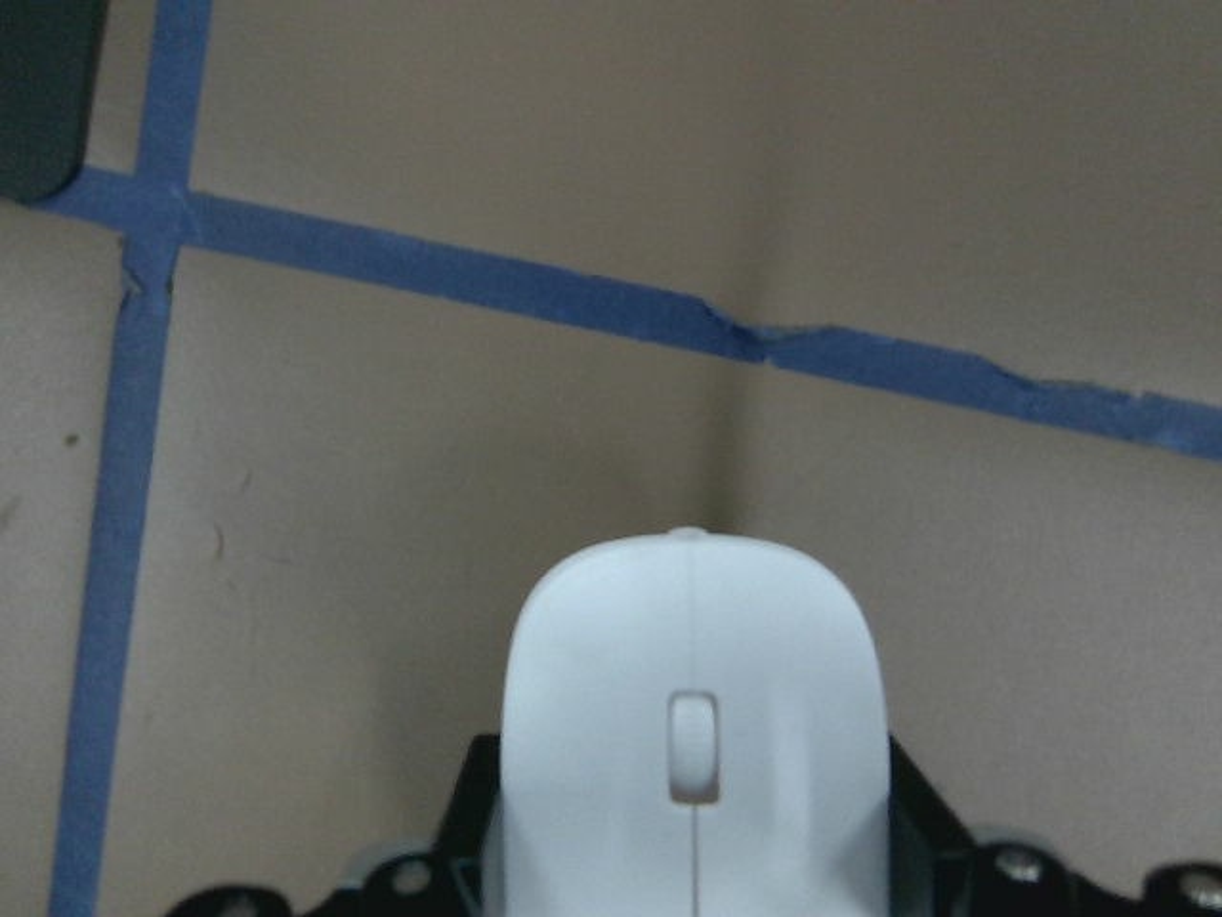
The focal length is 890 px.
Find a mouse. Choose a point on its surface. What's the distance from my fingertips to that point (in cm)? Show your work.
Where the fingertips would meet: pixel (680, 778), depth: about 16.0 cm
Mouse: pixel (697, 768), depth: about 13.1 cm
Forward = object depth - fingertip depth = 13.1 - 16.0 = -2.9 cm
Right of the fingertips: about 0.0 cm
Down from the fingertips: about -1.2 cm
Straight-line distance = sqrt(forward^2 + right^2 + down^2) = sqrt((-2.9)^2 + 0.0^2 + (-1.2)^2) = 3.1 cm
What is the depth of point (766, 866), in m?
0.131
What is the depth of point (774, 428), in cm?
17.0
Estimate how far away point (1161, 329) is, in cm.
16.7
